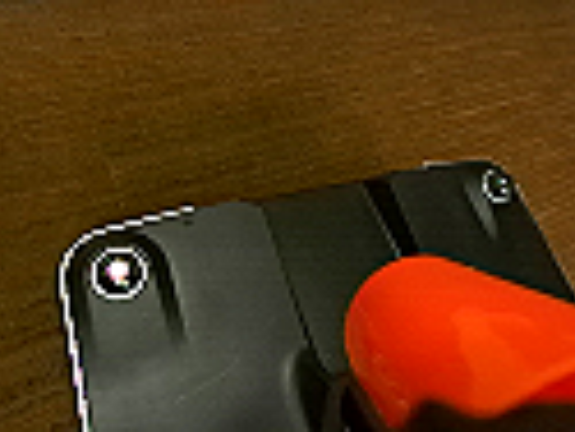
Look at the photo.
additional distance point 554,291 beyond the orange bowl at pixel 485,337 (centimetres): 49.2
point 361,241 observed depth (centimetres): 58.1
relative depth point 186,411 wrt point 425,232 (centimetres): -16.0
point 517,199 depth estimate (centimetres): 64.9
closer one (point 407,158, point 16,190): point 16,190
